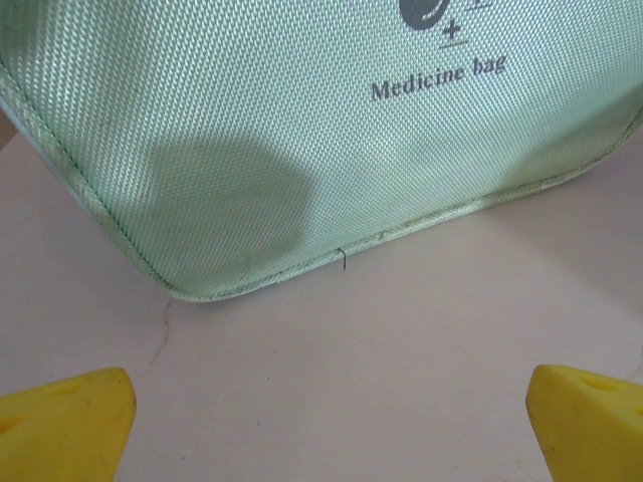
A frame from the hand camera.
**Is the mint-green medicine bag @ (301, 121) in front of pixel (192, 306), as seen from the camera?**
Yep

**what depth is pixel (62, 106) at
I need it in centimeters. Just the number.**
9.6

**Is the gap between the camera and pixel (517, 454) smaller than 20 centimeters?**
Yep

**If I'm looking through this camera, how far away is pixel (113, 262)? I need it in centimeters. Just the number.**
21.8

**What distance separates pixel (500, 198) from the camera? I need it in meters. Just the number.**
0.203

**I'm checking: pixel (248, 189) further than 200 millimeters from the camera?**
Nope

